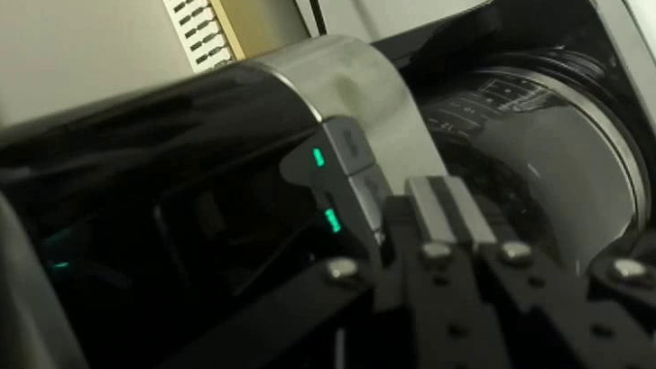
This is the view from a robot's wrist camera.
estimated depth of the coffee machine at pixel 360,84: 8 in
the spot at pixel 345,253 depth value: 7 in
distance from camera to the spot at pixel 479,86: 13 in
